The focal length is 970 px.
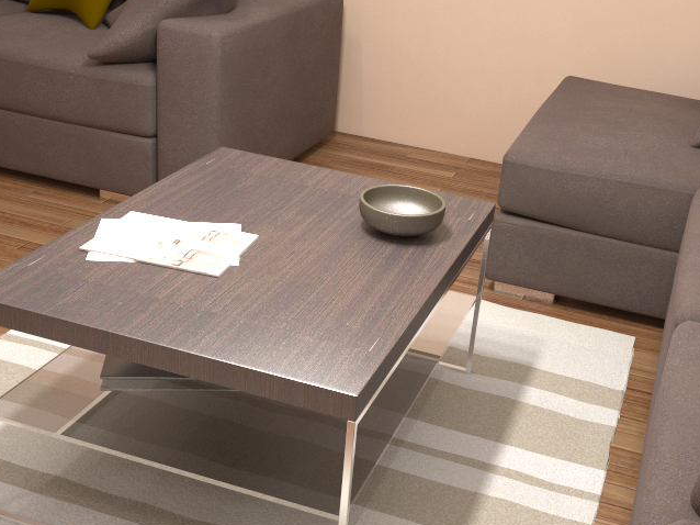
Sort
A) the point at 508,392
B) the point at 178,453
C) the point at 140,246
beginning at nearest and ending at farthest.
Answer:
the point at 178,453 → the point at 140,246 → the point at 508,392

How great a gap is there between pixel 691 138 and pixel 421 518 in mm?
1827

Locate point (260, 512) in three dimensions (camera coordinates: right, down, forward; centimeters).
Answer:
(-21, 59, 231)

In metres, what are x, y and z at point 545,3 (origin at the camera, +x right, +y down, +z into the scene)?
(0.91, -1.20, 4.45)

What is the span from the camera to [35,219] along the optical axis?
376 cm

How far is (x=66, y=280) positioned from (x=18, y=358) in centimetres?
85

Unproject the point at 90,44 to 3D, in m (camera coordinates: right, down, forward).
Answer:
(-1.02, -0.86, 3.94)

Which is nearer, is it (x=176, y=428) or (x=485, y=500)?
(x=176, y=428)

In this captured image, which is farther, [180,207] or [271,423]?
[180,207]

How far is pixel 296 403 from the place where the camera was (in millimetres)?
1822

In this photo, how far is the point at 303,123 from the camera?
4.42m

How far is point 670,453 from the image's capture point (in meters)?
1.69

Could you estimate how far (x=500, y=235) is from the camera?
337cm

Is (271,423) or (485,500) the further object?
(485,500)

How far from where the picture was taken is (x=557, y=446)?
2629 mm

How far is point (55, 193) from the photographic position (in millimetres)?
4006

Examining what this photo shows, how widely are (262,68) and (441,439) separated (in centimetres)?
188

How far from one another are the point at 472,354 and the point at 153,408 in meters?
1.07

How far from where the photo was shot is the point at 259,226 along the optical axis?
244 cm

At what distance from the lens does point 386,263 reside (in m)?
2.30

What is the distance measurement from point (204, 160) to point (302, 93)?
1.57 m

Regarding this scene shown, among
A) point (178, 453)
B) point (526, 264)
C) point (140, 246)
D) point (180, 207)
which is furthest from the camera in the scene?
point (526, 264)

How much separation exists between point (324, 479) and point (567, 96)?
2.38m
